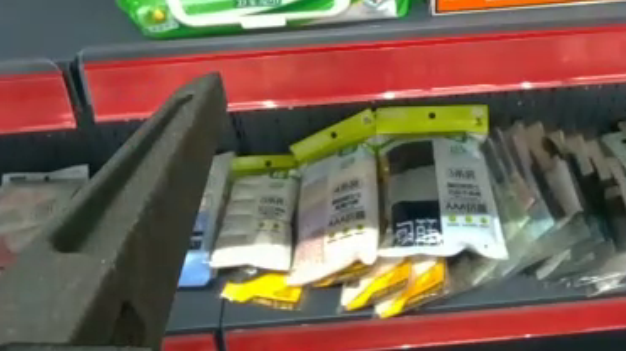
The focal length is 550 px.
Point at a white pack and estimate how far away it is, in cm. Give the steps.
Location: (253, 243)
Endpoints: (224, 209), (293, 215)
Span in the image = √((293 − 224)² + (215 − 209)²) = 69 px
Actual span ≈ 8.9 cm
Depth = focal length × actual span ÷ span in the image = 550 × 8.9 ÷ 69 = 70.9 cm
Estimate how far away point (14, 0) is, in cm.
42.6
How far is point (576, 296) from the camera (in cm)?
79.7
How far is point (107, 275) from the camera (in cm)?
7.4
